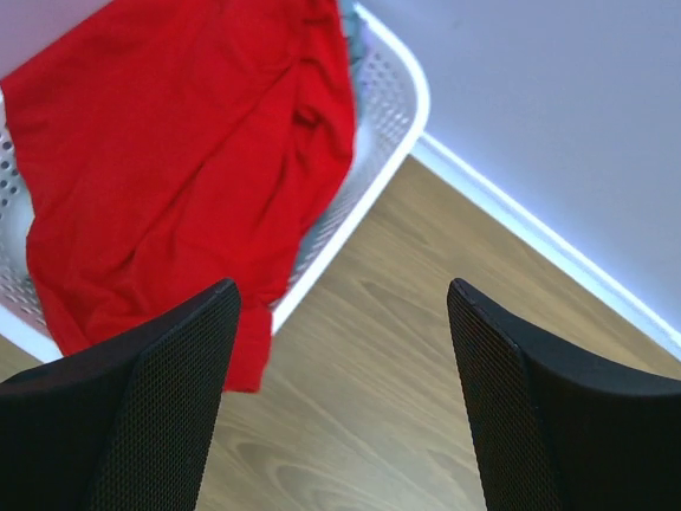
- Which way must the red t-shirt at column 180, row 156 move to reach the white lattice basket at column 395, row 91, left or right? Format: JSON
- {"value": "right"}
- Along the gripper's pointing axis, does a displacement of 0.13 m bring the fingertips beyond the plane level with the white lattice basket at column 395, row 91? Format: JSON
- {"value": false}
